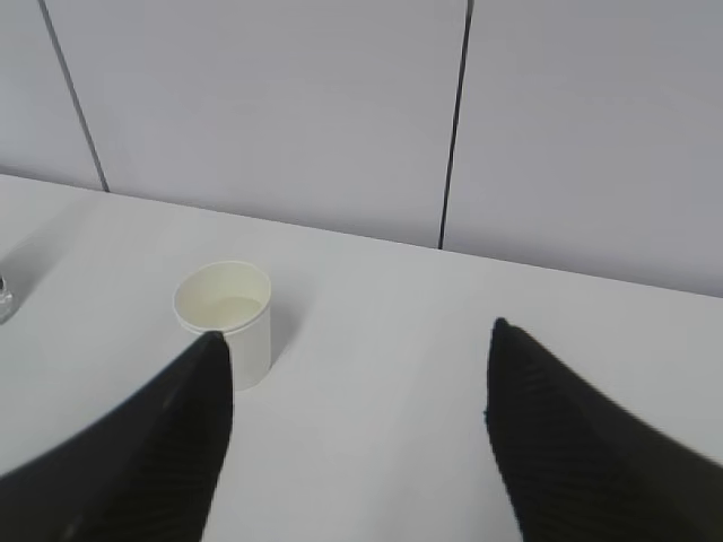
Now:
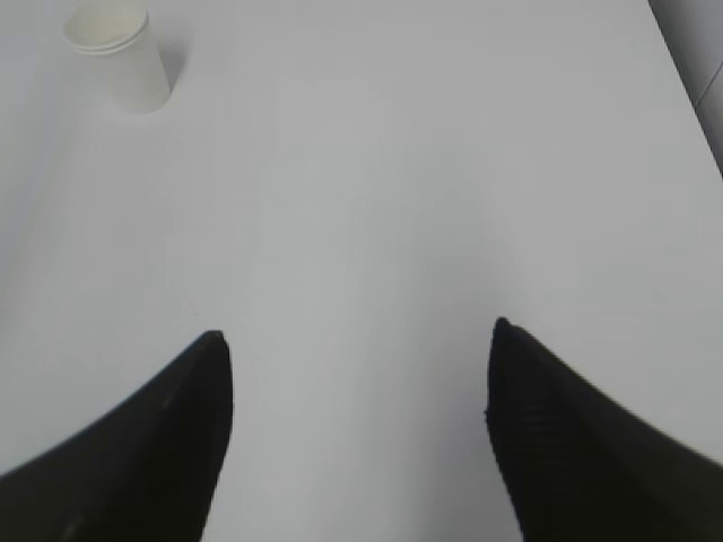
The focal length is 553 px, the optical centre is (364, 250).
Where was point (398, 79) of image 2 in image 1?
hidden
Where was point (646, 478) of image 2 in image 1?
on the gripper
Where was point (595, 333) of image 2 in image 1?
out of view
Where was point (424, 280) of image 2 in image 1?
out of view
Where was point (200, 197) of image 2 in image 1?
out of view
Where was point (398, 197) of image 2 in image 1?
out of view
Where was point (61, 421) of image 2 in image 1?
out of view
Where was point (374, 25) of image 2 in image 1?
hidden
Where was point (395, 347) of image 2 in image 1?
out of view
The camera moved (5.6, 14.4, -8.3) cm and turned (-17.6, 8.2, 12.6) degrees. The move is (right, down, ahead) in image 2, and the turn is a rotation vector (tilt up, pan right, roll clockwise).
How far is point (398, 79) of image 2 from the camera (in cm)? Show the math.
In image 1: hidden, so can't triangulate
Depth by eye ≈ 54.3 cm
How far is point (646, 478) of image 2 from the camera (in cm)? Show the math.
In image 1: it moves with the camera, so can't triangulate
Depth by eye ≈ 7.0 cm
